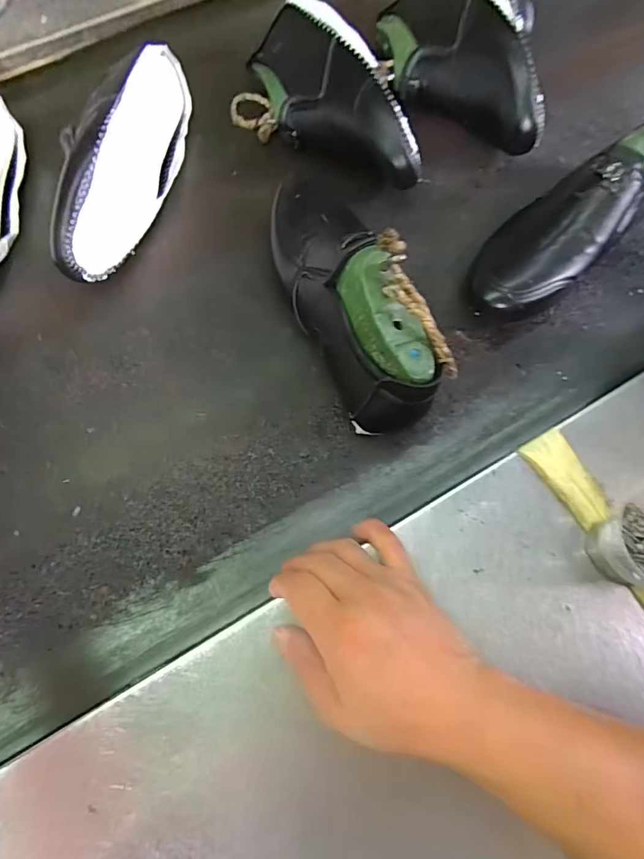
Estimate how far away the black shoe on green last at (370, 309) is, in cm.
37.5
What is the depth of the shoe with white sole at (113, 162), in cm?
44.7
